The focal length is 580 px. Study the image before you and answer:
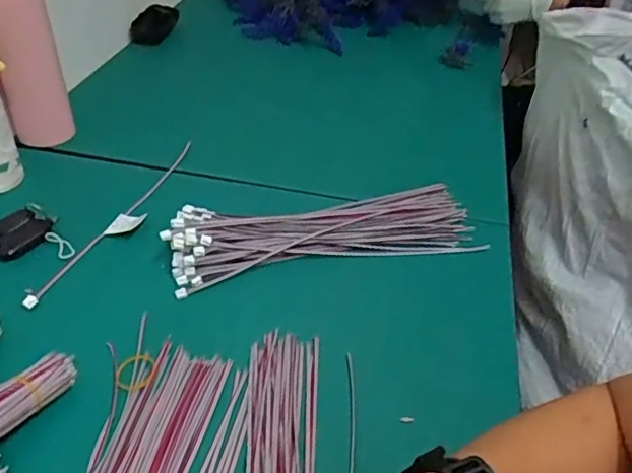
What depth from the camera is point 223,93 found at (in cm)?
111.0

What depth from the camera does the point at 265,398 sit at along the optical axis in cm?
44.8

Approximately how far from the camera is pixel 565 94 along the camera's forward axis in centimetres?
77.1

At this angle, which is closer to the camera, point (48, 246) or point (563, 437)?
point (563, 437)

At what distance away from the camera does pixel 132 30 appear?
37.48 inches

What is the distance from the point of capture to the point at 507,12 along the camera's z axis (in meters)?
0.970

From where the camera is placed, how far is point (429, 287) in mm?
597

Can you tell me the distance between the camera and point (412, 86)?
1.060m

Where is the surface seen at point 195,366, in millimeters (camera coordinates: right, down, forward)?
(-95, 103, 462)

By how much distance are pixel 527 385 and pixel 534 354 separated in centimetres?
4.0

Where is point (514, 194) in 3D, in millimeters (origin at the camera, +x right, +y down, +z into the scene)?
(298, -63, 876)

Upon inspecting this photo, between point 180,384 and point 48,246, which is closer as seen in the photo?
point 180,384

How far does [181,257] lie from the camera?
542 millimetres

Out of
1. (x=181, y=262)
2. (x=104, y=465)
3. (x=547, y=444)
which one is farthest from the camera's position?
(x=181, y=262)

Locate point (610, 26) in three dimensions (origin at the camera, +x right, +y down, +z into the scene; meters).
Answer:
(0.431, -0.307, 0.855)

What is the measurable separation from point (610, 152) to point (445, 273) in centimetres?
25.4

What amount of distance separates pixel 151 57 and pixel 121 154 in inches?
10.60

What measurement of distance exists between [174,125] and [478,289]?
0.762 metres

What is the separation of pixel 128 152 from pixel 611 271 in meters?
0.915

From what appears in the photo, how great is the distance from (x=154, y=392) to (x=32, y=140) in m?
0.402

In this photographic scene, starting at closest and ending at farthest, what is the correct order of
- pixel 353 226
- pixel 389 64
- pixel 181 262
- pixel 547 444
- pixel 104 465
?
1. pixel 547 444
2. pixel 104 465
3. pixel 181 262
4. pixel 353 226
5. pixel 389 64

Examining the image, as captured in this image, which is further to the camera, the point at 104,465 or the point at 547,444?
the point at 104,465

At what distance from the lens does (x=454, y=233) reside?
610 mm
